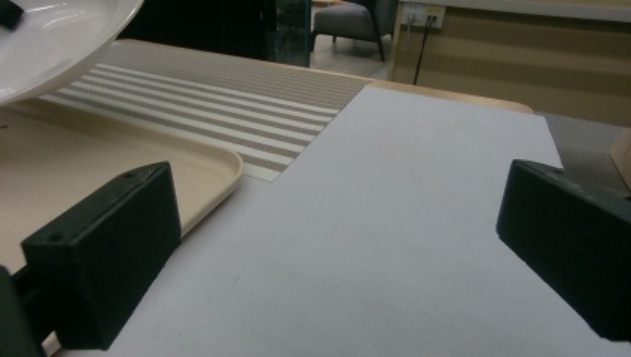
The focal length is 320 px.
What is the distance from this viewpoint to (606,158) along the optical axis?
1740mm

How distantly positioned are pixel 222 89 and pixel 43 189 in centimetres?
22.9

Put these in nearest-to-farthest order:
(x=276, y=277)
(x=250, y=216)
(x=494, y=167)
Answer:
(x=276, y=277), (x=250, y=216), (x=494, y=167)

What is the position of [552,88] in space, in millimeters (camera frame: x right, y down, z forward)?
(975, -368, 1315)

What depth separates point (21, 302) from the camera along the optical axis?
0.158 feet

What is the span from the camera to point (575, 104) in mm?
1312

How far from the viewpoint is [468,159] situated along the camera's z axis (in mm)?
280

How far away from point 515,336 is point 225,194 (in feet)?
0.57

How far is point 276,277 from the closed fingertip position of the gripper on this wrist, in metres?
0.08

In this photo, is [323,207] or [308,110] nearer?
[323,207]

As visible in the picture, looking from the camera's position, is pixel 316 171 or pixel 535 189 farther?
pixel 316 171

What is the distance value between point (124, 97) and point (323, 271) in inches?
12.97

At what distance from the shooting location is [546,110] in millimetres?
1361

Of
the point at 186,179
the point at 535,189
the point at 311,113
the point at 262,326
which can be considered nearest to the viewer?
the point at 535,189

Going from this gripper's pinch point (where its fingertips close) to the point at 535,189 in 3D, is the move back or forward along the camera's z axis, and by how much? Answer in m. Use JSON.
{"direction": "back", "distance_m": 0.032}

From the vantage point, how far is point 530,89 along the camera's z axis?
134.8 centimetres

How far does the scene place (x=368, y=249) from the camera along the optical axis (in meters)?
0.19

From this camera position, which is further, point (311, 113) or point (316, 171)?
point (311, 113)

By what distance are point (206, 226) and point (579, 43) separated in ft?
5.11

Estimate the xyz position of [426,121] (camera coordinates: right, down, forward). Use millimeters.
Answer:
(119, -61, 344)

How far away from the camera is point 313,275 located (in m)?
0.17

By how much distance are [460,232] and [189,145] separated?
0.696ft

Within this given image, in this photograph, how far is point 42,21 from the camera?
29.8 centimetres

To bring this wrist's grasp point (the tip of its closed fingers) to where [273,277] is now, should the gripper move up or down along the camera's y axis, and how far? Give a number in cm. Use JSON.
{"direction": "down", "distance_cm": 4.6}

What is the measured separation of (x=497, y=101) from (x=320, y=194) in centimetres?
35.8

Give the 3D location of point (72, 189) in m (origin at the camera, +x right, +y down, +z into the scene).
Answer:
(-0.168, 0.008, 0.221)

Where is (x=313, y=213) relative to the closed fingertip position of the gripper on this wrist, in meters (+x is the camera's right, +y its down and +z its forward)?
(-0.010, 0.017, 0.103)
